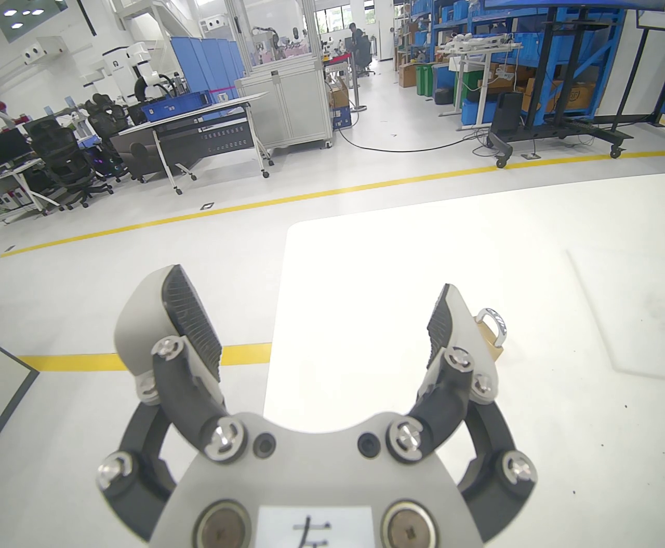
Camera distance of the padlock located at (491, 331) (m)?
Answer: It's 0.272 metres away.
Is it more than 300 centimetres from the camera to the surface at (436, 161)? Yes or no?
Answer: no
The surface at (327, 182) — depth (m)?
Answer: 2.319 metres, roughly.
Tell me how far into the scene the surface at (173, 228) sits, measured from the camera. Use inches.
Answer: Its depth is about 86.2 inches.
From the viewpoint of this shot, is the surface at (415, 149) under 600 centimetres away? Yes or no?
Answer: yes
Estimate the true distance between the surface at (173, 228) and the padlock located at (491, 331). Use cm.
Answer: Around 249.9 centimetres, point to point.
